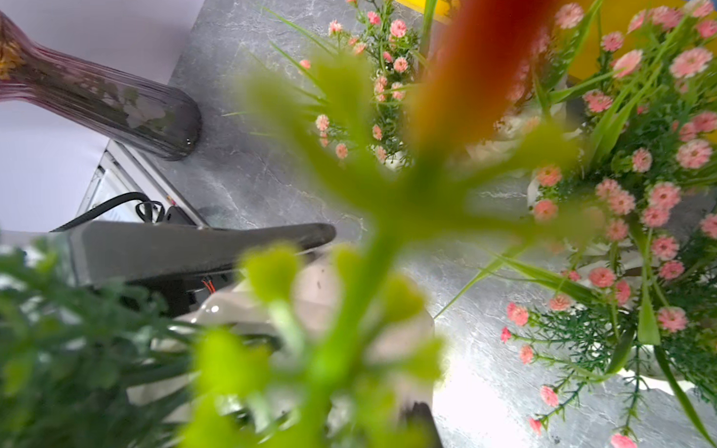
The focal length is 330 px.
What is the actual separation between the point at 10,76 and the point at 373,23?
38.5 centimetres

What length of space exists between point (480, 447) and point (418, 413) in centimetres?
28.0

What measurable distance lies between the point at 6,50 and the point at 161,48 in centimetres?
24.4

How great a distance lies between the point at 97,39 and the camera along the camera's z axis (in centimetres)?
53.8

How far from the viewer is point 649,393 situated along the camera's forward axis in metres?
0.246

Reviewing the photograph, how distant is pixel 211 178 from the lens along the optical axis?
509 millimetres

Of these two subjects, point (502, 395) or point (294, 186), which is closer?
point (502, 395)

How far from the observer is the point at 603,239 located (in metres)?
0.151

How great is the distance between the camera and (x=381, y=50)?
22.2 centimetres

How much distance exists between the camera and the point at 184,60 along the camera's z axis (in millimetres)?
560

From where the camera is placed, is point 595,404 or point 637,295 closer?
point 637,295

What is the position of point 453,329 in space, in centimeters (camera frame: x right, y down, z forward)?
(10.0, 10.2, 32.6)

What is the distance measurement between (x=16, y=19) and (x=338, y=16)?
423 mm

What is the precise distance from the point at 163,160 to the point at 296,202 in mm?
271

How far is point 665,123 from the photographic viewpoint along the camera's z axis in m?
0.134

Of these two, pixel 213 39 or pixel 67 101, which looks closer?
pixel 67 101

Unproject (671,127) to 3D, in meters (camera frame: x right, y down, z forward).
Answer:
(0.139, -0.039, 0.133)

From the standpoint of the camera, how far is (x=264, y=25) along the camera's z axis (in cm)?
48.4

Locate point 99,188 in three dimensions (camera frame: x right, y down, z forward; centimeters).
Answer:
(-45.1, -5.6, 63.2)

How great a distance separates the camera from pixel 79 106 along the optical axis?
42.8cm

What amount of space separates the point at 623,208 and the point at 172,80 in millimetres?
631

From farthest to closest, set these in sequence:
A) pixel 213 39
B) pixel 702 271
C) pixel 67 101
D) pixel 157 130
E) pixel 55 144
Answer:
pixel 55 144, pixel 213 39, pixel 157 130, pixel 67 101, pixel 702 271

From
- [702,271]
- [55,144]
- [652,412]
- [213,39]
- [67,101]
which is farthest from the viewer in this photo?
[55,144]
